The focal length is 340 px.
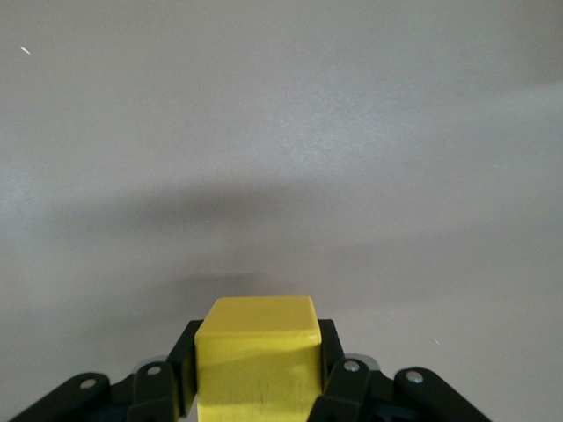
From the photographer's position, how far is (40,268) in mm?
246

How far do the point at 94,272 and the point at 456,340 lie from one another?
0.913 feet

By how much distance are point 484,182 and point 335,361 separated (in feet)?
0.644

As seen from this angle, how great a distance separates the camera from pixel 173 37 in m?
0.230

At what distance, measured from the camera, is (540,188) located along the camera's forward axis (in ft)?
0.820

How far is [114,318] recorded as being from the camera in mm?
252

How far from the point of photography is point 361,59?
23.5 cm

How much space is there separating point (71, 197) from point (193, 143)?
0.096 metres

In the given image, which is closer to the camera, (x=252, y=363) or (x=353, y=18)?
(x=252, y=363)

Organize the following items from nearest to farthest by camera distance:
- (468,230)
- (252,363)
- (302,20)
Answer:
(252,363) → (302,20) → (468,230)

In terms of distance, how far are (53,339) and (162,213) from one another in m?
0.128

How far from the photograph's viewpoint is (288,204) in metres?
0.246

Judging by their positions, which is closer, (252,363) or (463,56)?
(252,363)

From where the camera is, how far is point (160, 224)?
24.5 centimetres

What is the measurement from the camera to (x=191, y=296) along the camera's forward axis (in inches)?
9.91

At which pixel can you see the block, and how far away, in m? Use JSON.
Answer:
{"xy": [258, 352], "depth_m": 0.129}

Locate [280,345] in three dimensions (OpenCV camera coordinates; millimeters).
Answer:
(-1, 51, 129)

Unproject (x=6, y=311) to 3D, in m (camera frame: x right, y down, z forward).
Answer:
(-0.204, 0.073, 0.249)
